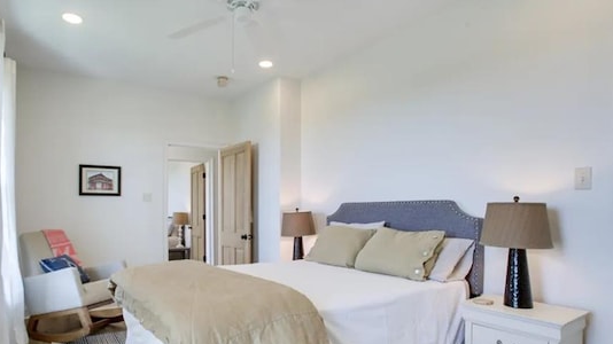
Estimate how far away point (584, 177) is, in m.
2.19
